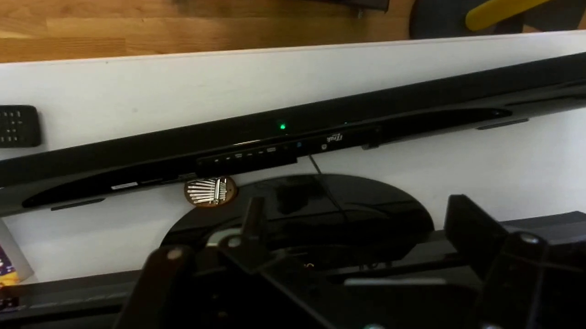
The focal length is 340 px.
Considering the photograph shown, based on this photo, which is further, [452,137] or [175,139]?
[452,137]

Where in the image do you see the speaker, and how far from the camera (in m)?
(183,142), 0.406 m

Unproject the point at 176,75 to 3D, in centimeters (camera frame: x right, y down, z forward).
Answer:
(-15.7, -12.2, 44.9)

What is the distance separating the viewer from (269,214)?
1.579 ft

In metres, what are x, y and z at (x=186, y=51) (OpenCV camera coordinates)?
(-0.335, -0.359, 1.046)

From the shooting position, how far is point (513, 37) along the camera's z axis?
45.4 centimetres

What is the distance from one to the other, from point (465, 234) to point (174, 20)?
43.18 inches

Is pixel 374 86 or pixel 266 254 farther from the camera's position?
pixel 374 86

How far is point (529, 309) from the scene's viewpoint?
0.078 meters

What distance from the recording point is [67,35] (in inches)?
40.25

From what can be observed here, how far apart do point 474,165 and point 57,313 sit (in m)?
0.549

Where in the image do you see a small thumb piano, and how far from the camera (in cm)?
(210, 191), 44.8 cm

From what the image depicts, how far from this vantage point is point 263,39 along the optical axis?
1.048 metres

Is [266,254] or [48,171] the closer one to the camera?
[266,254]

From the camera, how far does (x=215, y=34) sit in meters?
1.040

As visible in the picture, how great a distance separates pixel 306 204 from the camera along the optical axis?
0.480m

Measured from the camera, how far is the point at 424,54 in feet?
1.487

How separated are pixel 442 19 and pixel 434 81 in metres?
0.749

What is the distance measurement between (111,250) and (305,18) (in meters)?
0.857
